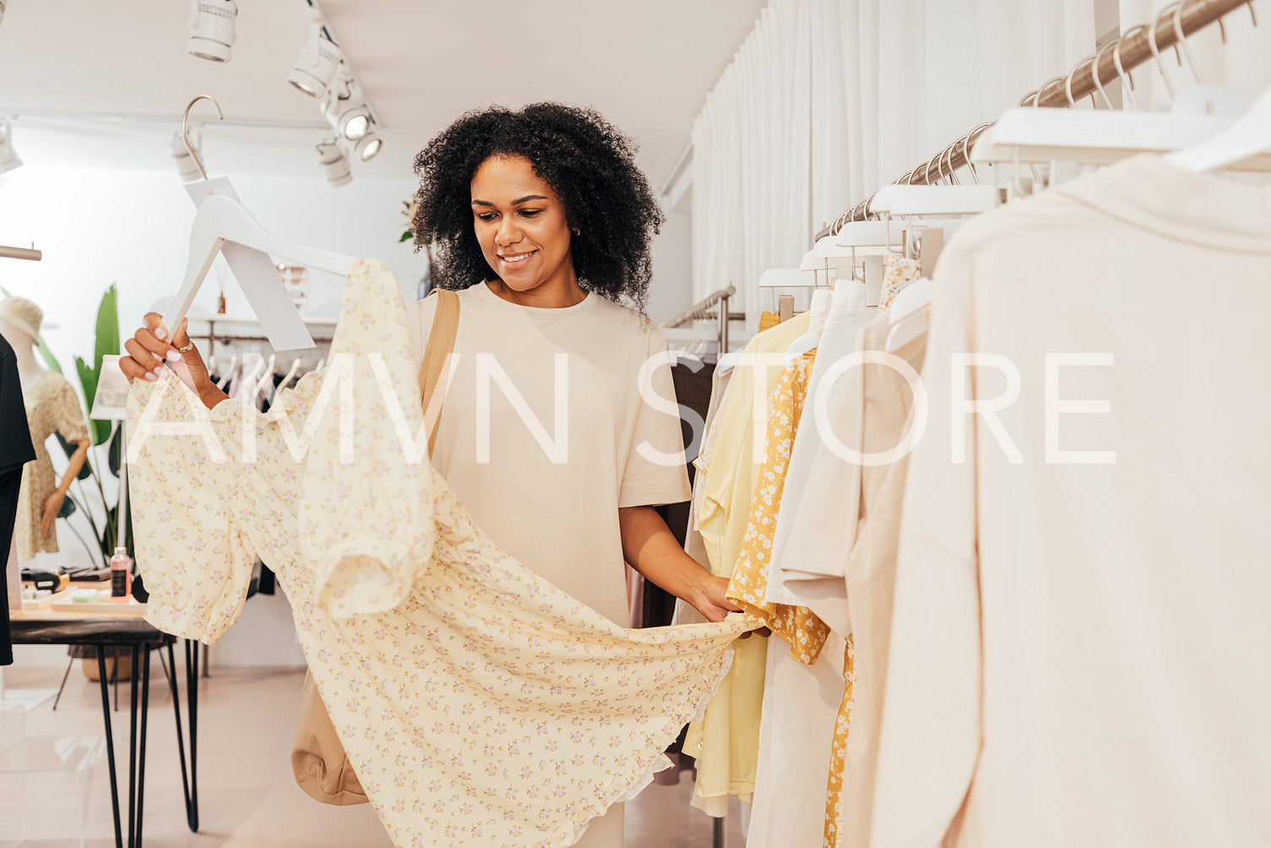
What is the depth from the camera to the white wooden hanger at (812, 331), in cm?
158.8
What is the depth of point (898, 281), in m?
1.214
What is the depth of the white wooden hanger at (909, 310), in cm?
104.1
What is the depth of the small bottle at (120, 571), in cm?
300.4
